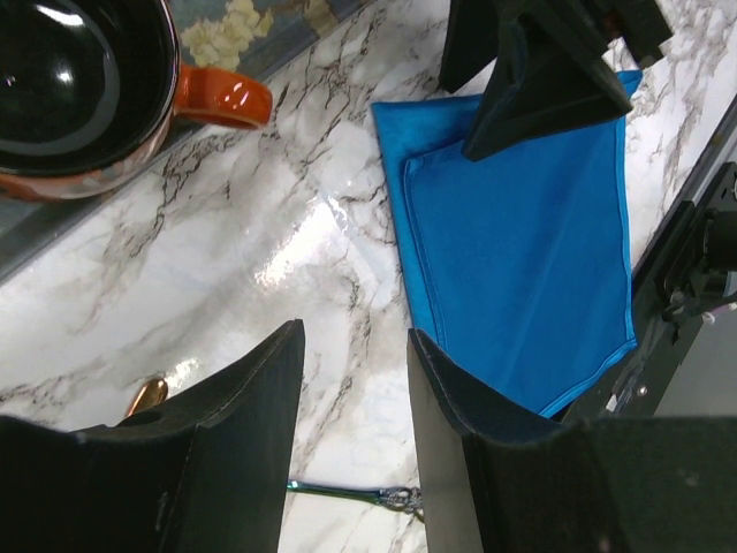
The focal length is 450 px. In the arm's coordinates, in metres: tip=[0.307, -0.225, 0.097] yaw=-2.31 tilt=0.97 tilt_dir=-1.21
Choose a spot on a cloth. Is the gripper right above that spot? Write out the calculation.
Cloth: pixel (513, 239)
Where the gripper would land: (266, 314)
Gap right in the image ≈ 0.171 m
Gap up in the image ≈ 0.040 m
Image right, in the arm's axes = (cos(yaw), sin(yaw)) = (cos(-2.31), sin(-2.31)) = (-0.674, -0.739)
Image up, in the arm's axes = (-sin(yaw), cos(yaw)) = (0.739, -0.674)
Move = gap right × image right + gap up × image up = 0.171 × (-0.674, -0.739) + 0.040 × (0.739, -0.674) = (-0.086, -0.153) m
New position = tip + move = (0.307, -0.225) + (-0.086, -0.153) = (0.221, -0.378) m
Length of the move = √((-0.086)² + (-0.153)²) = 0.176 m
Lined up (within 0.02 m)? 0.176 ≥ 0.02, so no
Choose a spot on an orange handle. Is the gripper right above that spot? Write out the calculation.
Orange handle: pixel (215, 97)
Where the gripper would land: (266, 314)
Gap right in the image ≈ -0.039 m
Gap up in the image ≈ 0.075 m
Image right, in the arm's axes = (cos(yaw), sin(yaw)) = (cos(-2.31), sin(-2.31)) = (-0.674, -0.739)
Image up, in the arm's axes = (-sin(yaw), cos(yaw)) = (0.739, -0.674)
Move = gap right × image right + gap up × image up = -0.039 × (-0.674, -0.739) + 0.075 × (0.739, -0.674) = (0.082, -0.022) m
New position = tip + move = (0.307, -0.225) + (0.082, -0.022) = (0.389, -0.247) m
Length of the move = √(0.082² + (-0.022)²) = 0.085 m
Lined up (within 0.02 m)? 0.085 ≥ 0.02, so no
